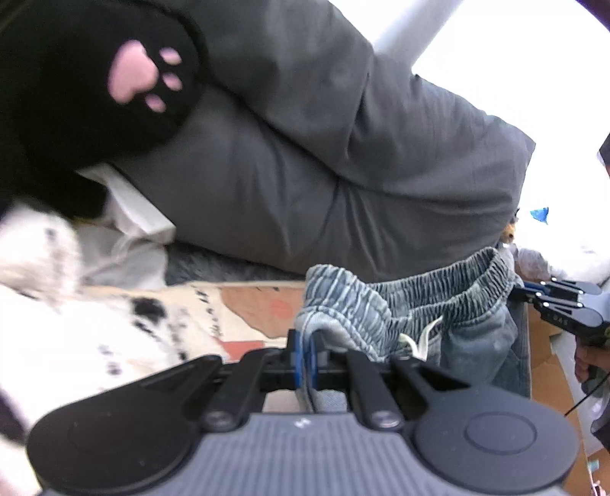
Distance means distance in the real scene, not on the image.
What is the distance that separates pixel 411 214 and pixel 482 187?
0.505 feet

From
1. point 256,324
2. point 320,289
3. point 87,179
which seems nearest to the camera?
point 320,289

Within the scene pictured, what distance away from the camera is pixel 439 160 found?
37.0 centimetres

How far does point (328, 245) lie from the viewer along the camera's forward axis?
0.421 metres

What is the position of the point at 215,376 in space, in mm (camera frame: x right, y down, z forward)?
(-28, 36, 84)

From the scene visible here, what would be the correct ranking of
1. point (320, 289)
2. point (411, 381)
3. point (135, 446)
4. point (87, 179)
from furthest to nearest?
point (87, 179) → point (320, 289) → point (411, 381) → point (135, 446)

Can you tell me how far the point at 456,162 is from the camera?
1.243ft

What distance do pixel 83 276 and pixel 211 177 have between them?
189 millimetres

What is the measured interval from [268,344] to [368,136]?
0.300 m

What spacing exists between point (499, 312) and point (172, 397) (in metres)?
0.218

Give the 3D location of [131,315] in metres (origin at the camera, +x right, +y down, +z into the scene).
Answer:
(-0.179, 0.053, 0.255)

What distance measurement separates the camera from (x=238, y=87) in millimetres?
266

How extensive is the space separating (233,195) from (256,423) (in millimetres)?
299

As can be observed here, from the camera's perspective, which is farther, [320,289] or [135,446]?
[320,289]

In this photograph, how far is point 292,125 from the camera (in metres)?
0.296

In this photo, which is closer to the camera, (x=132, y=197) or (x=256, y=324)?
(x=132, y=197)

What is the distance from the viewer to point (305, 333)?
0.434ft

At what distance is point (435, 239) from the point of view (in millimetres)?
465

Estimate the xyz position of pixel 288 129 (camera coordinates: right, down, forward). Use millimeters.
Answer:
(-18, -154, 298)

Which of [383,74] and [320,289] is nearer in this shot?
[320,289]

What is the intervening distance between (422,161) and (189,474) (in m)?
0.421

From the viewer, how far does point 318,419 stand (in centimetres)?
5.9

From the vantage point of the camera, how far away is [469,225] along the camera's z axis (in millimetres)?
471
